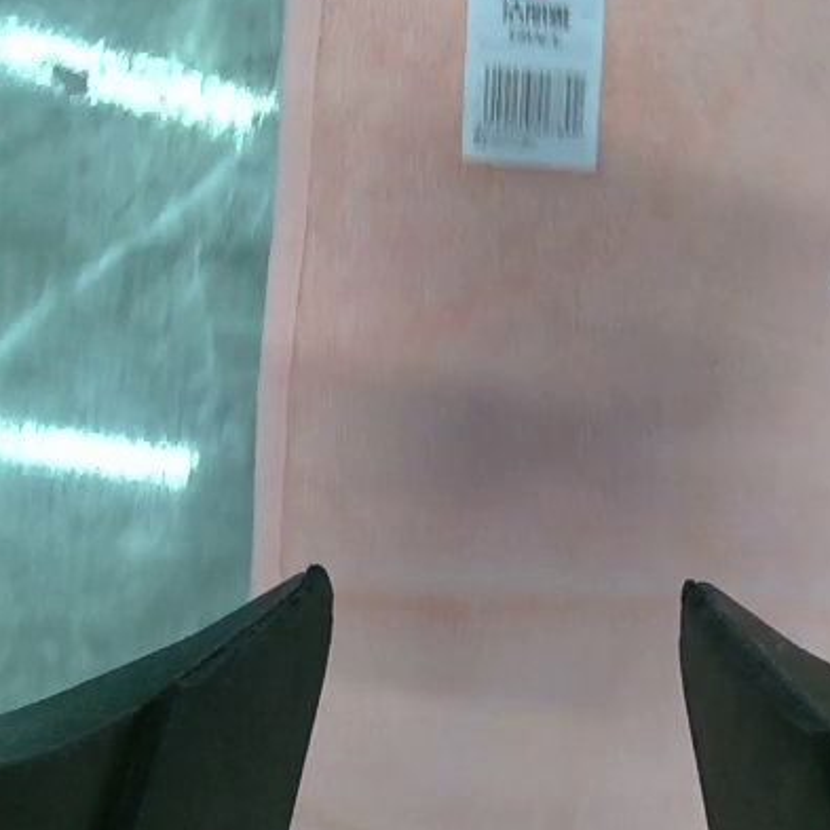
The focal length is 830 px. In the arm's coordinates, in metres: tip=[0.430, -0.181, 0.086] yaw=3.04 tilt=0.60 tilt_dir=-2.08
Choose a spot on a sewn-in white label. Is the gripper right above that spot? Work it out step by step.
Sewn-in white label: at (535, 36)
Where the gripper would land: (441, 472)
Error right in the picture ≈ 0.024 m
Error up in the picture ≈ 0.102 m
Picture right, in the arm's axes = (cos(yaw), sin(yaw)) = (cos(3.04), sin(3.04)) = (-0.995, 0.101)
Picture up, in the arm's axes = (-sin(yaw), cos(yaw)) = (-0.101, -0.995)
Move = error right × picture right + error up × picture up = 0.024 × (-0.995, 0.101) + 0.102 × (-0.101, -0.995) = (-0.034, -0.099) m
New position = tip + move = (0.430, -0.181) + (-0.034, -0.099) = (0.396, -0.280) m
Distance to move = √((-0.034)² + (-0.099)²) = 0.105 m
Lined up (within 0.02 m)? 0.105 ≥ 0.02, so no
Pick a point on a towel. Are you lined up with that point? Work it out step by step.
Towel: at (780, 355)
Where the gripper would land: (441, 472)
Error right in the picture ≈ 0.094 m
Error up in the picture ≈ 0.027 m
Picture right, in the arm's axes = (cos(yaw), sin(yaw)) = (cos(3.04), sin(3.04)) = (-0.995, 0.101)
Picture up, in the arm's axes = (-sin(yaw), cos(yaw)) = (-0.101, -0.995)
Move = error right × picture right + error up × picture up = 0.094 × (-0.995, 0.101) + 0.027 × (-0.101, -0.995) = (-0.096, -0.017) m
New position = tip + move = (0.430, -0.181) + (-0.096, -0.017) = (0.334, -0.198) m
Distance to move = √((-0.096)² + (-0.017)²) = 0.097 m
Lined up (within 0.02 m)? 0.097 ≥ 0.02, so no
